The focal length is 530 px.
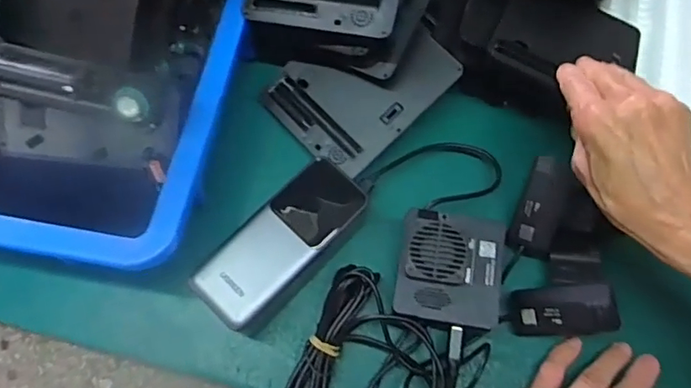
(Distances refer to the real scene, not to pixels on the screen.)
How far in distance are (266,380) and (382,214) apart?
0.493ft

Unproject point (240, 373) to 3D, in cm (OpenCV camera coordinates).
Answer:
(-7.4, 12.7, 38.7)

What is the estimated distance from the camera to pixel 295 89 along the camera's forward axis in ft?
1.46

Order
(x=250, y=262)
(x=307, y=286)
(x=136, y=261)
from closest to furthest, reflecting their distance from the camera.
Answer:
(x=136, y=261)
(x=250, y=262)
(x=307, y=286)

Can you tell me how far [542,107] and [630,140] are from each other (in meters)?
0.13

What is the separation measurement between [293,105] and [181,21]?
0.11 metres

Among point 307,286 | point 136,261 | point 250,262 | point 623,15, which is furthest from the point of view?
point 623,15

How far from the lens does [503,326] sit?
400 millimetres

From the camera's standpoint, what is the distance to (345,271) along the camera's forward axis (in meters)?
0.40

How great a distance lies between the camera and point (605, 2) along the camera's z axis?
45.8 cm

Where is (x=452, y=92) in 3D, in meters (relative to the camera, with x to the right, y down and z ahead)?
(0.098, -0.093, 0.480)

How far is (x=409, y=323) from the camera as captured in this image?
375 millimetres

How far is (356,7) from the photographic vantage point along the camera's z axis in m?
0.37

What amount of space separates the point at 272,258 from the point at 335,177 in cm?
7.3

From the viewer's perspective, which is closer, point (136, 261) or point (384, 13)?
point (136, 261)

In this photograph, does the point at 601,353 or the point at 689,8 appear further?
the point at 689,8

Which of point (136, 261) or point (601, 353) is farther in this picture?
point (601, 353)

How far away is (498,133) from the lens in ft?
1.45

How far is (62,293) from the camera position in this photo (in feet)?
1.31

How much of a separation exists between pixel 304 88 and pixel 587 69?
217 mm

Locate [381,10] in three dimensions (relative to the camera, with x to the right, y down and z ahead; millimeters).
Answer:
(25, -129, 369)

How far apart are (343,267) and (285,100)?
0.15 meters

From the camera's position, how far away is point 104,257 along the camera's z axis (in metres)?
0.32
